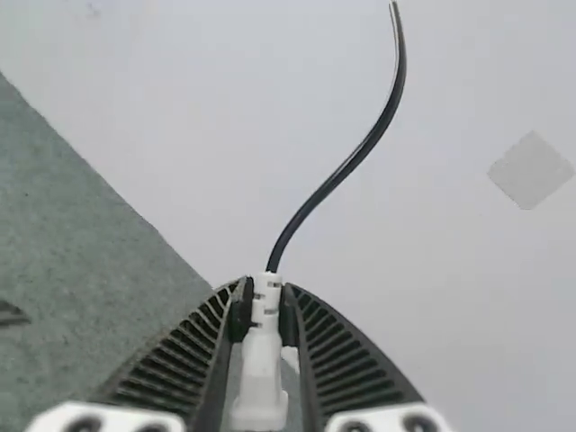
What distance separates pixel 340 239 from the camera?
1.619 feet

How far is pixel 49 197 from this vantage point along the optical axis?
50.4cm

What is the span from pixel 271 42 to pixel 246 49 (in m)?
0.033

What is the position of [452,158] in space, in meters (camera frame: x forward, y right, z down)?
(0.446, 0.170, -0.063)

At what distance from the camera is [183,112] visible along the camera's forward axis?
53.8 centimetres

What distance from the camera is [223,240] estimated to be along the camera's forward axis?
1.789 feet

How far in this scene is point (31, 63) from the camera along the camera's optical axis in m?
0.609

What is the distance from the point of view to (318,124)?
0.482 meters

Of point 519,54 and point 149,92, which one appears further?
point 149,92

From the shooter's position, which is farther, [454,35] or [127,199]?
[127,199]

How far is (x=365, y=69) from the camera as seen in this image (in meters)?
0.459

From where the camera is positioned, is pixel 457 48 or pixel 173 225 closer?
pixel 457 48

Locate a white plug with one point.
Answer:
(259, 361)

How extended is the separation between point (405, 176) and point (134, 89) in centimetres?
38.1

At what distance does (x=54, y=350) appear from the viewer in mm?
366

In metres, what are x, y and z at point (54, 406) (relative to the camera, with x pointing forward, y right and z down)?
(0.330, -0.198, 0.155)

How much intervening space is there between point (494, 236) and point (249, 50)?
1.169ft

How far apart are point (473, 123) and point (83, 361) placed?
1.490 ft
